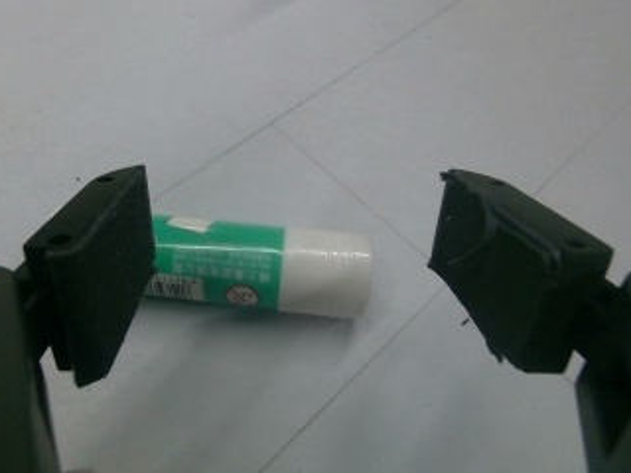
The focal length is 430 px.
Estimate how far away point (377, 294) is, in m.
0.144
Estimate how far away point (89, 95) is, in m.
0.185
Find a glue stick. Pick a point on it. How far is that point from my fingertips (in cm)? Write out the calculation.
Where the fingertips would meet: pixel (285, 218), depth ~ 10.8 cm
Glue stick: pixel (261, 267), depth ~ 12.1 cm
Forward = object depth - fingertip depth = 12.1 - 10.8 = 1.3 cm
Right of the fingertips ~ -0.6 cm
Down from the fingertips ~ 1.3 cm
Distance = sqrt(forward**2 + right**2 + down**2) = sqrt(1.3**2 + (-0.6)**2 + 1.3**2) = 1.9 cm
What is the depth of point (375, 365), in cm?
13.2
